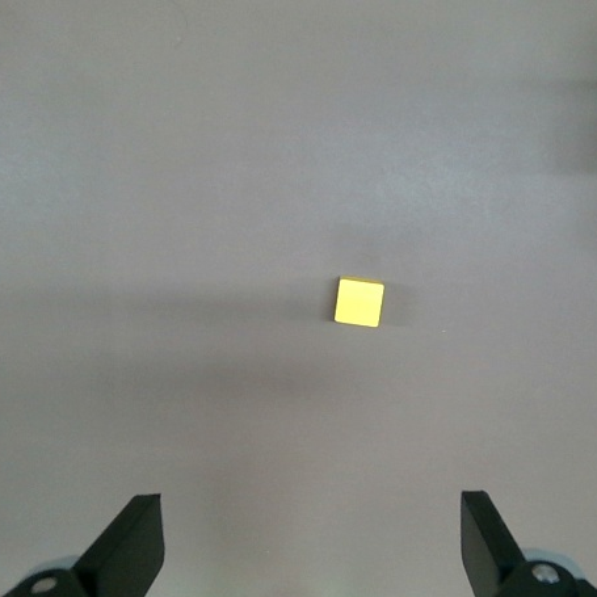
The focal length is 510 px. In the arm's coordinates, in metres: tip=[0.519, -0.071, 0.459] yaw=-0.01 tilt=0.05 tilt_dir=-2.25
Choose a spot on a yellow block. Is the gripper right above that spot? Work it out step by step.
Yellow block: pixel (360, 302)
Where the gripper would land: (344, 312)
Offset right in the picture ~ 0.018 m
Offset up in the picture ~ 0.010 m
Picture right, in the arm's axes = (cos(yaw), sin(yaw)) = (cos(-0.01), sin(-0.01)) = (1.000, -0.010)
Picture up, in the arm's axes = (-sin(yaw), cos(yaw)) = (0.010, 1.000)
Move = offset right * picture right + offset up * picture up = 0.018 * (1.000, -0.010) + 0.010 * (0.010, 1.000) = (0.018, 0.010) m
Target = tip + move = (0.519, -0.071) + (0.018, 0.010) = (0.537, -0.061) m
Distance to move = sqrt(0.018**2 + 0.010**2) = 0.021 m
Lined up (within 0.02 m)? 0.021 >= 0.02, so no
